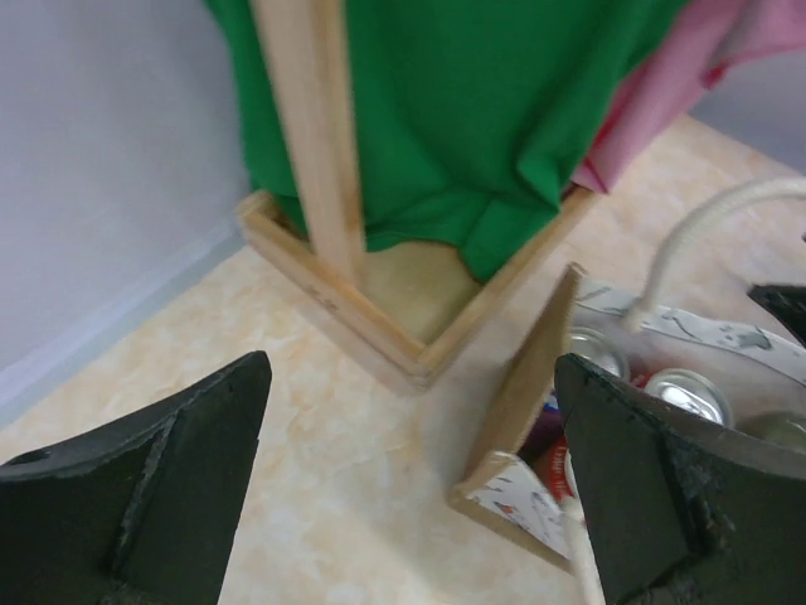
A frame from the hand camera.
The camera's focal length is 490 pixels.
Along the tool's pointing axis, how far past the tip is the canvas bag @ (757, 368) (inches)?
3.4 inches

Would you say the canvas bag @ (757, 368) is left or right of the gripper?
Right

